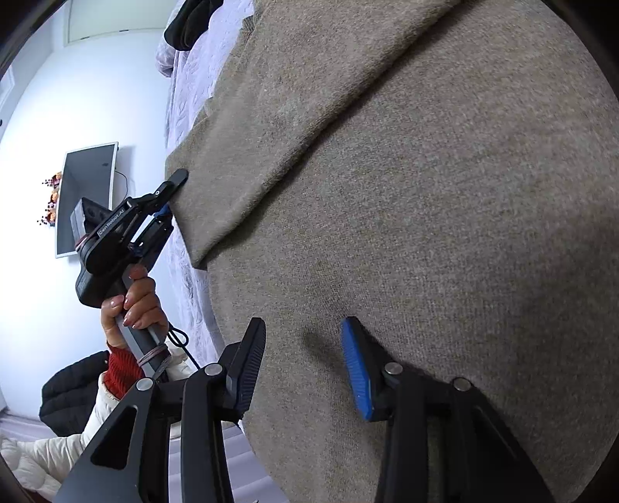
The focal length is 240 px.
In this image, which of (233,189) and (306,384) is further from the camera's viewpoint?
(233,189)

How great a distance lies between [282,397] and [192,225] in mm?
199

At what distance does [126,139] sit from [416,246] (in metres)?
1.89

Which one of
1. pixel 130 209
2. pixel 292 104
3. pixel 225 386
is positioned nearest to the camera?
pixel 225 386

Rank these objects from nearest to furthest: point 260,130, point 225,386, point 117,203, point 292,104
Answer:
point 225,386, point 292,104, point 260,130, point 117,203

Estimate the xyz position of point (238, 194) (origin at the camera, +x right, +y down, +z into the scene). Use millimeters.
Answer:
(-45, -47, 153)

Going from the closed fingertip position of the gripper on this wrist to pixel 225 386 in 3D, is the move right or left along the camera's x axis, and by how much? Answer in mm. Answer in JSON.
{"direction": "left", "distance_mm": 27}

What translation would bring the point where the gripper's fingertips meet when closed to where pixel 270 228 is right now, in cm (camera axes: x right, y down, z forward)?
(-2.1, -5.6, 0.1)

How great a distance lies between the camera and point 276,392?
142 millimetres

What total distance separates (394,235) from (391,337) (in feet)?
0.11

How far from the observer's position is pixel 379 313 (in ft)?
0.26

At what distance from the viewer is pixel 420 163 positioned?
58mm

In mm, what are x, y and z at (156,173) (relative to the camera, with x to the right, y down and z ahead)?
(-1000, -601, 1293)

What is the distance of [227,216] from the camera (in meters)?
0.17

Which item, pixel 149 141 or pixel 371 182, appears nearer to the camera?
pixel 371 182

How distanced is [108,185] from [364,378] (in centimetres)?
167.5

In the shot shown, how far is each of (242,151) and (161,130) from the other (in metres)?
1.77

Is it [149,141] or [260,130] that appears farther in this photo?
[149,141]

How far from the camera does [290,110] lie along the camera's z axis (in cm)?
10.0

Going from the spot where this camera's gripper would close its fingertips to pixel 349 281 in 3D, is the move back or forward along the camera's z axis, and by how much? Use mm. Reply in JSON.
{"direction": "back", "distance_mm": 39}

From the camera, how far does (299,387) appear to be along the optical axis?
12.2 cm

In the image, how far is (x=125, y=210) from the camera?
0.655 feet

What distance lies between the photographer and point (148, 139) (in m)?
1.25

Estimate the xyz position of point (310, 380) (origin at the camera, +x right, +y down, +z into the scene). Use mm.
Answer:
(3, 62, 114)

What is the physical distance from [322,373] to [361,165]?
0.308 ft

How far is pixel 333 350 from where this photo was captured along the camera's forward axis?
10.1 cm

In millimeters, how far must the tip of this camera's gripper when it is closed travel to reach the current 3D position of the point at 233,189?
108
